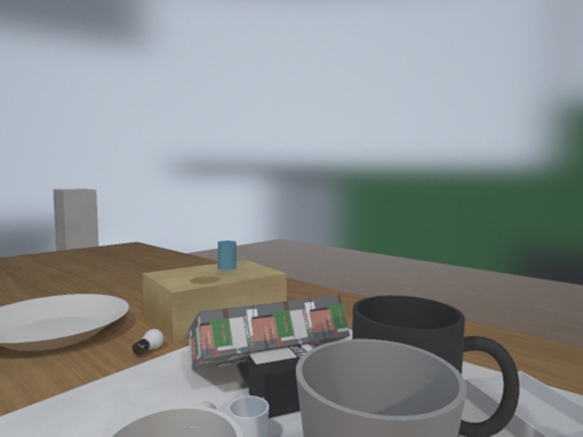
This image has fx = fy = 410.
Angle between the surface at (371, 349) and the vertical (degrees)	7
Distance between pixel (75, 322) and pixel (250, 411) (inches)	13
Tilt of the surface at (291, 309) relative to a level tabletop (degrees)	59
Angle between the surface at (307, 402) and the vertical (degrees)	7
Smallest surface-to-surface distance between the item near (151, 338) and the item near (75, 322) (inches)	2
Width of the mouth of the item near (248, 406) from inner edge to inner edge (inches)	1
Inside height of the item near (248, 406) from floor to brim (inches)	1
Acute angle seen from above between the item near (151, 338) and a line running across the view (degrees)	72
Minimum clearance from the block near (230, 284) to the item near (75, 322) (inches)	1
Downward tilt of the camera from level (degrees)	6
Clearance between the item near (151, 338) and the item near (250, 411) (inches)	7
